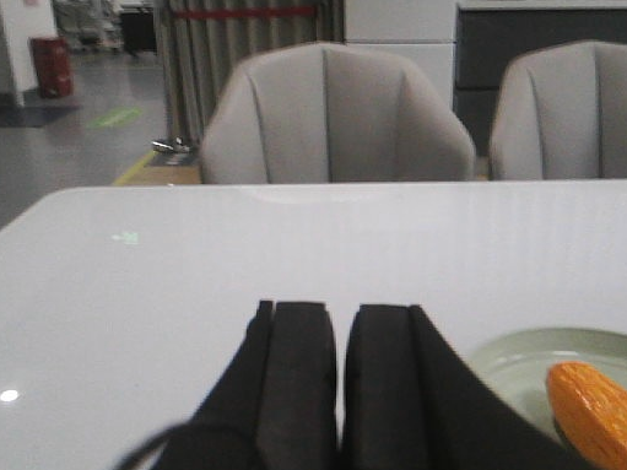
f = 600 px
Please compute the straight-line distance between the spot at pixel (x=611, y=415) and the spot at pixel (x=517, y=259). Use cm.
Approximately 30.6 centimeters.
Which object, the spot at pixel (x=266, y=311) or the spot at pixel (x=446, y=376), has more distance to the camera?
The spot at pixel (x=266, y=311).
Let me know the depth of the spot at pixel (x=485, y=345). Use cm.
Approximately 42.7 centimeters.
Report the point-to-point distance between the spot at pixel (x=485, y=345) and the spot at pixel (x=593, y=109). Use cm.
Approximately 90.5 centimeters.
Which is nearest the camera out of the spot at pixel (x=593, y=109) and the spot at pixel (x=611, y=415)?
The spot at pixel (x=611, y=415).
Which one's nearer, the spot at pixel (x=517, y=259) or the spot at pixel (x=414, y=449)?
The spot at pixel (x=414, y=449).
